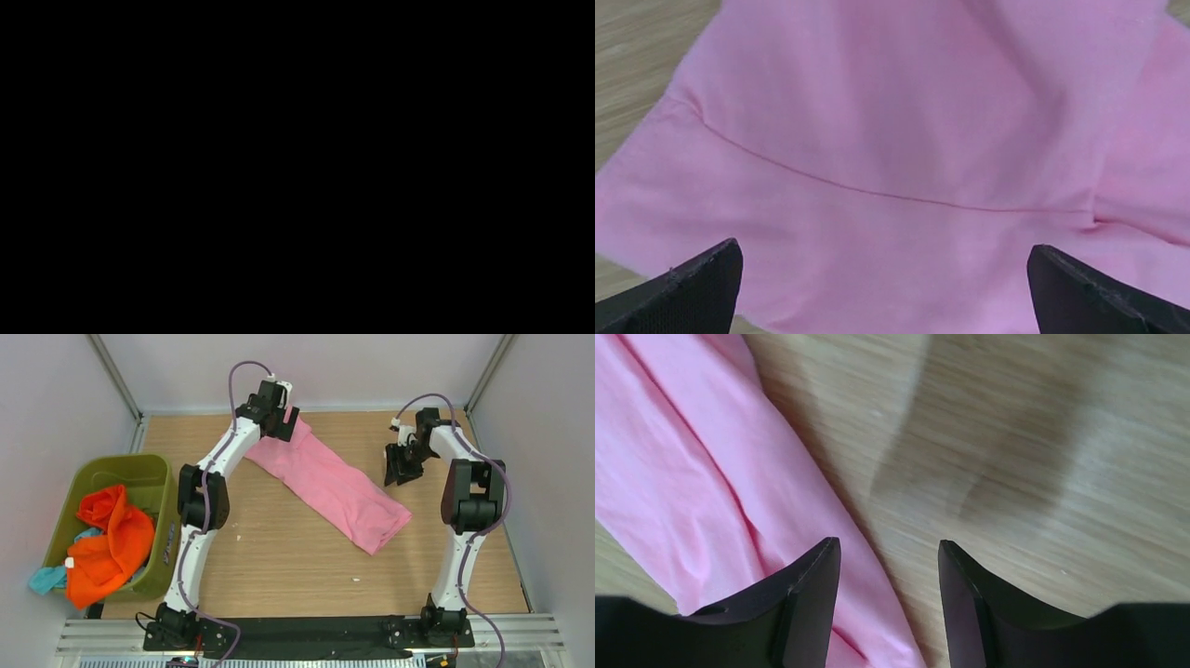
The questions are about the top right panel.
What side-to-side motion aligns the claw with the shirt at 911,144?
Answer: Right by 0.010 m.
Estimate how much forward motion is left before the fingertips draw level with the shirt at 911,144.
[A] 0.083 m
[B] 0.043 m
[C] 0.159 m
[D] 0.305 m
Answer: [A]
